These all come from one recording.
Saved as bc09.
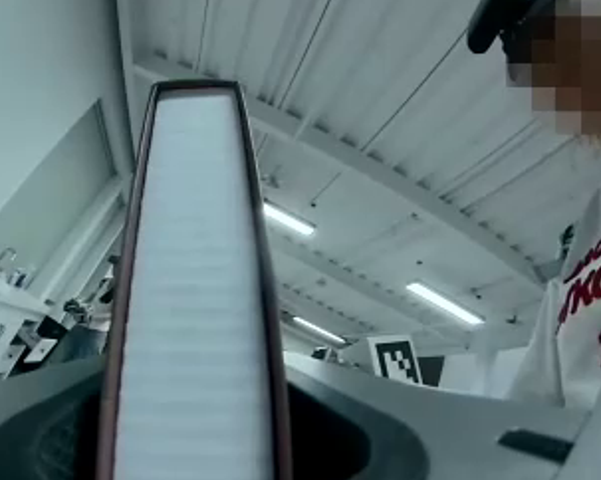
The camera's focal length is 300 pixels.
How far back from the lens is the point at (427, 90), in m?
~1.86 m
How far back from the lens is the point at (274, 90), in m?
~2.14 m
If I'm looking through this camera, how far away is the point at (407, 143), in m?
~2.27 m
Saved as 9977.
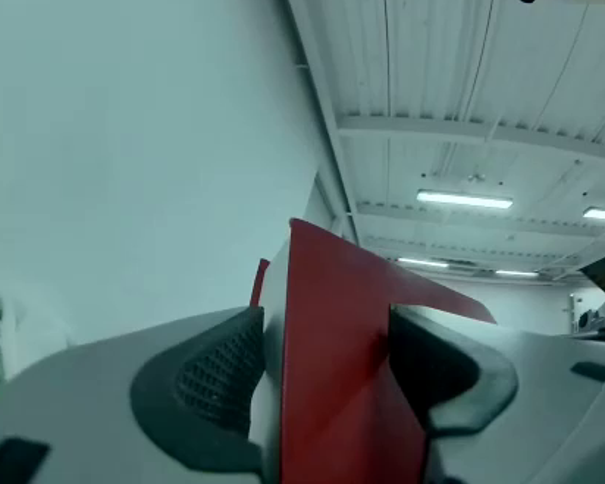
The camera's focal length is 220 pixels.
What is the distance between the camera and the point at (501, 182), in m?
~2.13 m
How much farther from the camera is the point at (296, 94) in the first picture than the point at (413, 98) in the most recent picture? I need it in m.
0.56 m
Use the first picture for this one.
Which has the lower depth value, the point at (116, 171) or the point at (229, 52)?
The point at (229, 52)
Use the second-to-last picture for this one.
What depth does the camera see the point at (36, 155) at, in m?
~1.55 m
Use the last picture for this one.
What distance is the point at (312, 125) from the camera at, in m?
~1.95 m
